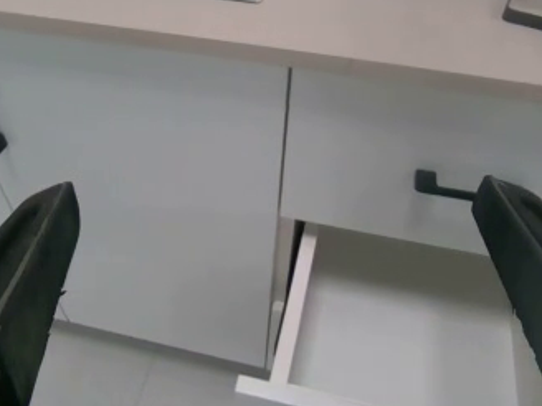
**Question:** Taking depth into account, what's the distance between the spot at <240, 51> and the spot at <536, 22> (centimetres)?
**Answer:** Approximately 24.0 centimetres.

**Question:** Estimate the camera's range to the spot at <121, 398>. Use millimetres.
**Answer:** About 927 millimetres from the camera.

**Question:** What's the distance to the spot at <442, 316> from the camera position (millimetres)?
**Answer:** Maybe 726 millimetres.

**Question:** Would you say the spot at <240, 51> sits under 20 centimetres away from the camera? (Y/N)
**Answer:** N.

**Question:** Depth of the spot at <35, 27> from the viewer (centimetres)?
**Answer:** I'd say 44.2 centimetres.

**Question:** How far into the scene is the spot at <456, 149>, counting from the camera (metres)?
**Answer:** Somewhere near 0.469 metres.

